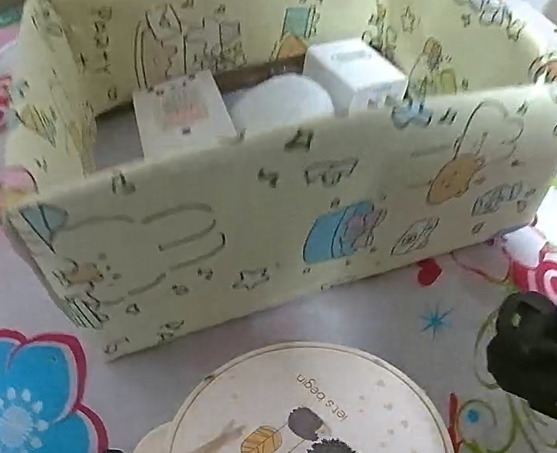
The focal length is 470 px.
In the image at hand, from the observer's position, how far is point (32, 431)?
16.0 centimetres

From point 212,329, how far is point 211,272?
1.83 inches

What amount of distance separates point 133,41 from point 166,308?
0.145 meters

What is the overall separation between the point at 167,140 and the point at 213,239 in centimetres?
9.5

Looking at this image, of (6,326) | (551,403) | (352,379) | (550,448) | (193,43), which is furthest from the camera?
(193,43)

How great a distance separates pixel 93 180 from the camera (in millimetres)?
106

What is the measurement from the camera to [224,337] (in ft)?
0.610

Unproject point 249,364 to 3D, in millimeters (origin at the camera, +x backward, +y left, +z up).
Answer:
(-124, 8, -37)

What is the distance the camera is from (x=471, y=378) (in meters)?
0.177

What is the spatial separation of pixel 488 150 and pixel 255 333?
114mm

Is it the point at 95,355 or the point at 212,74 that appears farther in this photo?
the point at 212,74

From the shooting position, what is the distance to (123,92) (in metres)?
0.243

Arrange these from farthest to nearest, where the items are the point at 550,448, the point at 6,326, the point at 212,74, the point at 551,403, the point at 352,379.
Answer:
the point at 212,74 > the point at 6,326 > the point at 550,448 > the point at 352,379 > the point at 551,403

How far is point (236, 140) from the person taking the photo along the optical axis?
0.375ft

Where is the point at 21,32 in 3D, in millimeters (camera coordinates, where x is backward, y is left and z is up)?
(-164, 104, 86)

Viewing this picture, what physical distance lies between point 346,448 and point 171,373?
3.69 inches

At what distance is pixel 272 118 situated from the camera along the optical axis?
0.230 m

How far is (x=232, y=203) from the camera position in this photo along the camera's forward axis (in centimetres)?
12.6

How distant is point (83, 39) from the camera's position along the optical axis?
0.695 ft

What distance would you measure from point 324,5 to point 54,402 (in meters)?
0.242

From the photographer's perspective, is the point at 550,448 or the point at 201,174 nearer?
the point at 201,174

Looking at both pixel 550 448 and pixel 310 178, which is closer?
pixel 310 178

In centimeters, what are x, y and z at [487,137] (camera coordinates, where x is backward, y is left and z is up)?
(-13.9, -6.6, 3.1)
